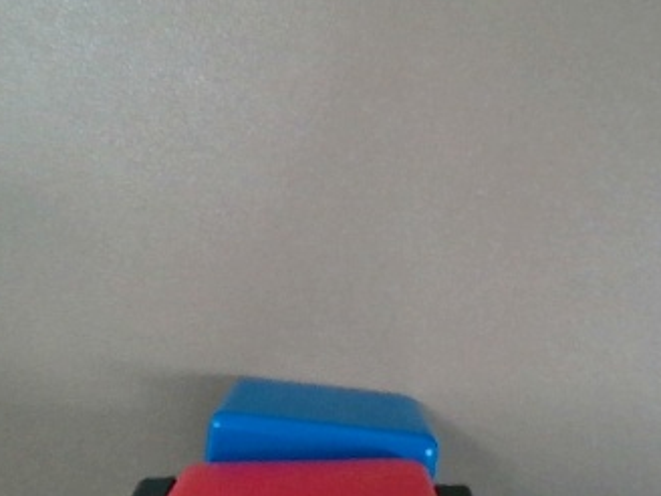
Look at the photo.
How far is the blue cube at pixel (319, 426) from me, looking through this camera?
[a] 167mm
[b] 114mm
a
What's the spatial distance between pixel (119, 200) and the blue cube at pixel (319, 426)?
[a] 140mm
[b] 54mm
[c] 33mm
[d] 87mm
d
Can you tell how far pixel (512, 216) is from the camera?
[a] 650mm
[b] 372mm
[c] 122mm
[d] 213mm
d
Quick one: depth of pixel (117, 29)?
[a] 376mm
[b] 211mm
b
Of pixel (293, 448) and pixel (589, 251), which is a longer way from the camera?
[a] pixel (293, 448)
[b] pixel (589, 251)
b
Let me check the distance from pixel (512, 216) to pixel (117, 29).
[a] 118mm
[b] 490mm
[c] 58mm
[d] 241mm
a
Depth estimate for pixel (3, 27), please.
[a] 211mm
[b] 341mm
a
